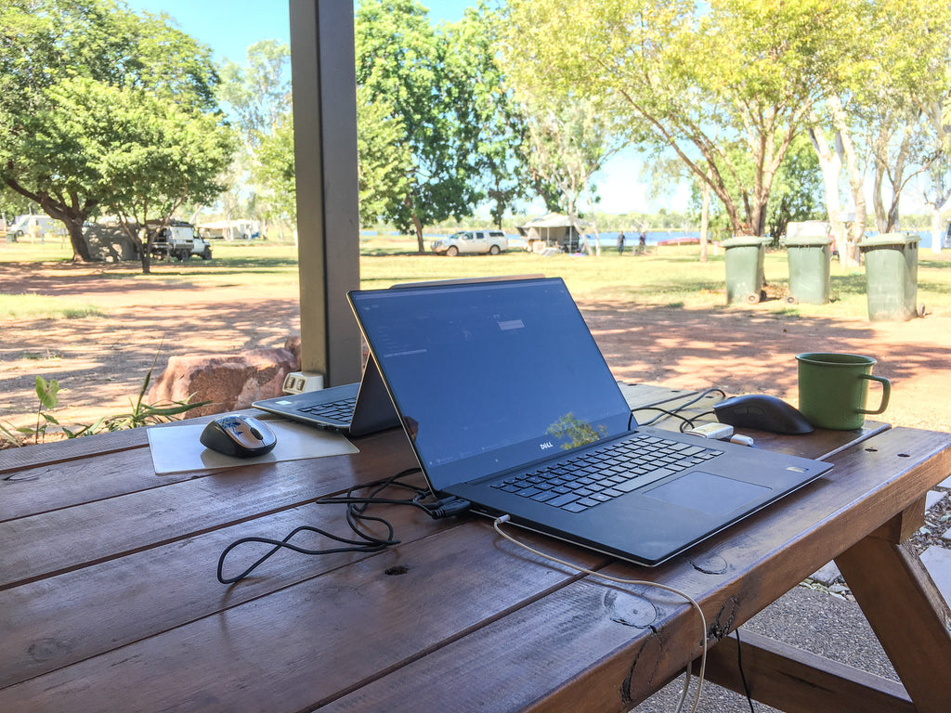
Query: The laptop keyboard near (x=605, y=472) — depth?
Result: I'd estimate 0.91 meters.
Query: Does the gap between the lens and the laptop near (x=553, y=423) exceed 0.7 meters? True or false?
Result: true
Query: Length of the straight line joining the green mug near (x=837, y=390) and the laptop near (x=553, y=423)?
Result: My estimate is 0.31 meters.
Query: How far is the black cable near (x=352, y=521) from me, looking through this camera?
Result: I'd estimate 0.84 meters.
